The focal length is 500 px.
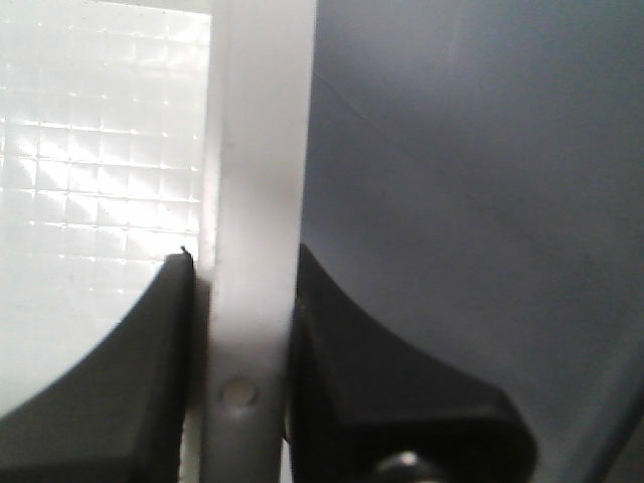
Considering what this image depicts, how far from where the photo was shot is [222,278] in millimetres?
91

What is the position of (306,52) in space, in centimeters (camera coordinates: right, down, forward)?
(-0.3, -3.2, 9.2)

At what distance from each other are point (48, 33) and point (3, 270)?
5.27 inches

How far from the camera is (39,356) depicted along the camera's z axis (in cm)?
28.9

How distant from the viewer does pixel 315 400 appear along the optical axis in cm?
7.5

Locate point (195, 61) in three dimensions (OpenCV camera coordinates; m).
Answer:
(-0.072, -0.093, 0.284)

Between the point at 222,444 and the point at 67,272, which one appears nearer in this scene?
the point at 222,444

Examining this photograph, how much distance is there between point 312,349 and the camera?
78mm

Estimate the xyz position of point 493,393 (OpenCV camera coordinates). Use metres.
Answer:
(0.021, 0.021, 0.062)

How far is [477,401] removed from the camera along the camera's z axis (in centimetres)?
6.0

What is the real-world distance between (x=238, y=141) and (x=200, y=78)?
0.212 m

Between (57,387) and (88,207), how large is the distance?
0.241m

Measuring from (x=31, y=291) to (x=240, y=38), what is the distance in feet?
0.848

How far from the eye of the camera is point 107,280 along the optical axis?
29.1cm

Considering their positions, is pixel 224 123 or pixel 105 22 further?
pixel 105 22

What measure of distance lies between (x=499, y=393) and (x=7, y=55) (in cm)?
30.5

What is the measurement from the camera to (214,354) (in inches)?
3.58

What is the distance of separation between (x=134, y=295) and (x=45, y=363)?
0.063 metres

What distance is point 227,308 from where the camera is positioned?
91 mm

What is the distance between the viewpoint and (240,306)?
3.62 inches
